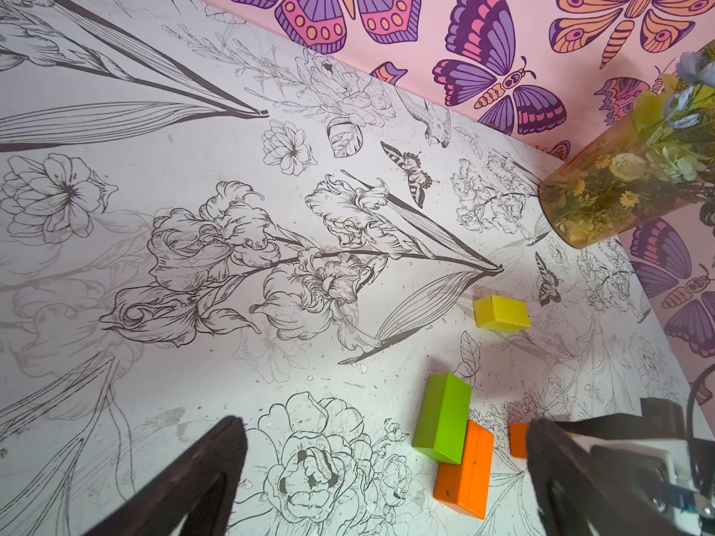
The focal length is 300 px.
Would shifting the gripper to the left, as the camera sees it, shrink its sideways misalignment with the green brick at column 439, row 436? no
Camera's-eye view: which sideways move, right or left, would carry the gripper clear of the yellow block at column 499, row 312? left
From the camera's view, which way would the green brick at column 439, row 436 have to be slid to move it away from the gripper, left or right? right
